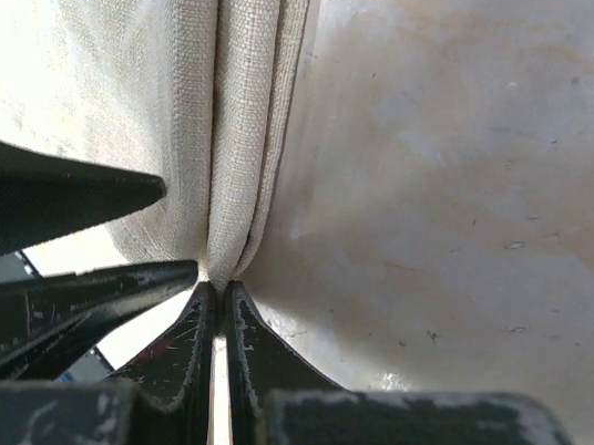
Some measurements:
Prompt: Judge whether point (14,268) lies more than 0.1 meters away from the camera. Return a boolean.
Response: True

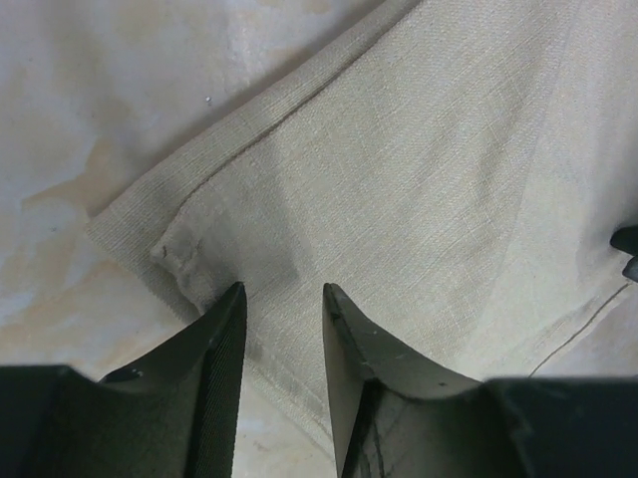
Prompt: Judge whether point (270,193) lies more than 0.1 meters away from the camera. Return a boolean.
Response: True

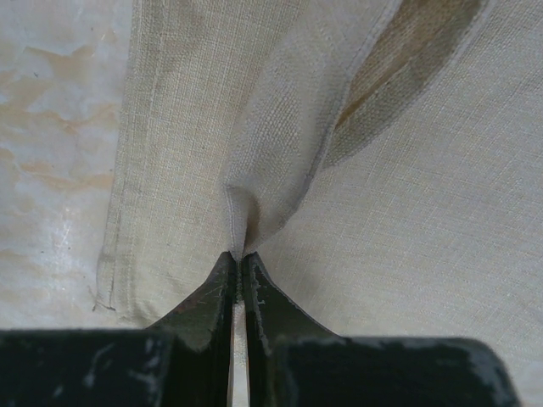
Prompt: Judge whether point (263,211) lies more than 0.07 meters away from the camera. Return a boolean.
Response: True

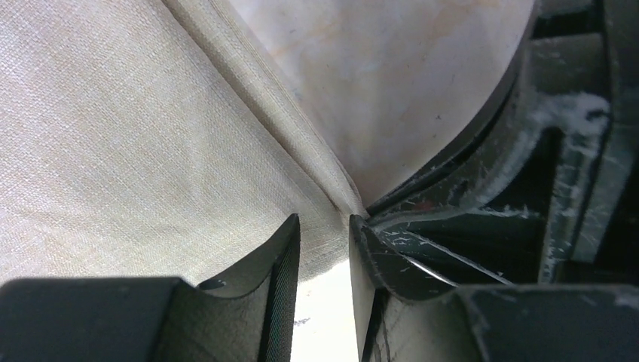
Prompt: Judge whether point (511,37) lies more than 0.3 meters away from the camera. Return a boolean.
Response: False

